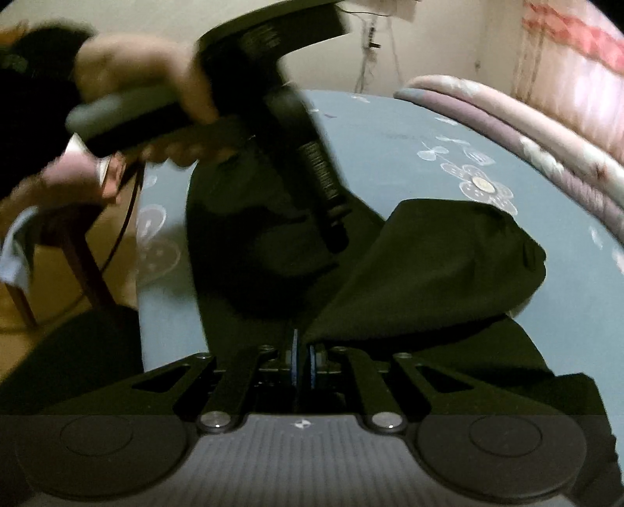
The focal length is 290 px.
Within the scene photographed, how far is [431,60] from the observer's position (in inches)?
60.93

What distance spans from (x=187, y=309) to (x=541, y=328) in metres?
0.35

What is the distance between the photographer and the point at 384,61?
1455mm

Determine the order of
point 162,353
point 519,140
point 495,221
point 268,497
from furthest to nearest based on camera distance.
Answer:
point 519,140 → point 495,221 → point 162,353 → point 268,497

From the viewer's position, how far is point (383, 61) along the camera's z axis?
1456mm

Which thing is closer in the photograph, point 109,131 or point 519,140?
point 109,131

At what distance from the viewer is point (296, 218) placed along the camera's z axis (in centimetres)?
30.2

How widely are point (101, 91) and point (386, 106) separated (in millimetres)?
961

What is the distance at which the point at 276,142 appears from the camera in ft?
0.51

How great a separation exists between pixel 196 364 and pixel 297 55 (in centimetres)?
169.7

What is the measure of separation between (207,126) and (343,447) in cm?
17.7

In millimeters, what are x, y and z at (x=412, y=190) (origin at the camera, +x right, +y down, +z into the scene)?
(159, -119, 401)

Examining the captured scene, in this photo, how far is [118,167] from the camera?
0.41m

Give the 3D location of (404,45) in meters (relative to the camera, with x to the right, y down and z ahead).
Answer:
(0.659, -1.479, 1.411)

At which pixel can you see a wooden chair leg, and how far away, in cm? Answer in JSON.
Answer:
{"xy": [78, 254], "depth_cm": 44.1}

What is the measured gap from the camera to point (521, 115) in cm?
70.2

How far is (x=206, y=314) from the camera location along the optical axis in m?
0.22

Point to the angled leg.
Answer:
(436, 273)

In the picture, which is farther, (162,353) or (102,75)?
(162,353)
